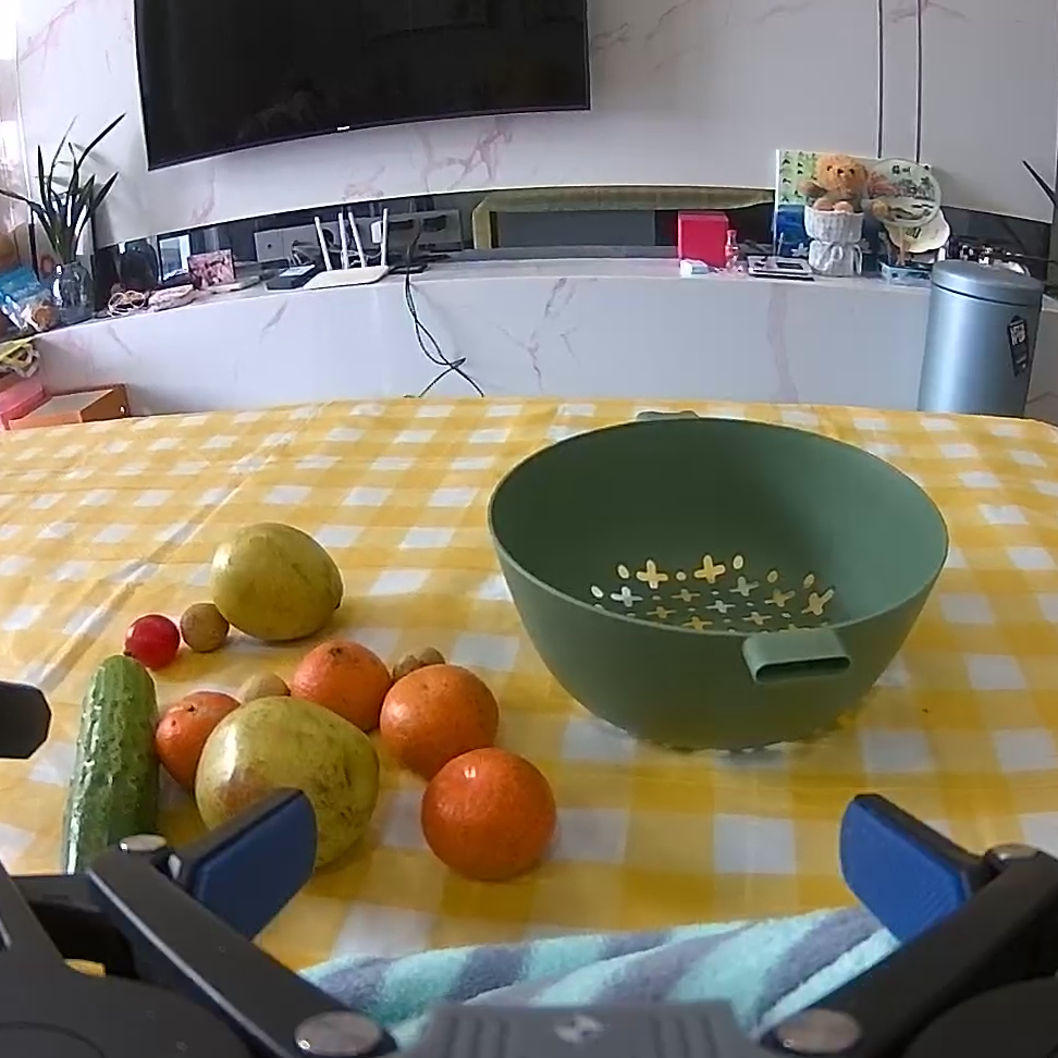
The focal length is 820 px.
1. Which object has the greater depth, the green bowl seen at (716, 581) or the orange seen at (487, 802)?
That would be the green bowl.
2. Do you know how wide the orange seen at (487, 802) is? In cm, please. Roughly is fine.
I'd say 5 centimeters.
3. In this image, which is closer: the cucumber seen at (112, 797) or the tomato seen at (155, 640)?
The closer one is the cucumber.
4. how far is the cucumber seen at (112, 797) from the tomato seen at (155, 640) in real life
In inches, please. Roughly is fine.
5 inches or so.
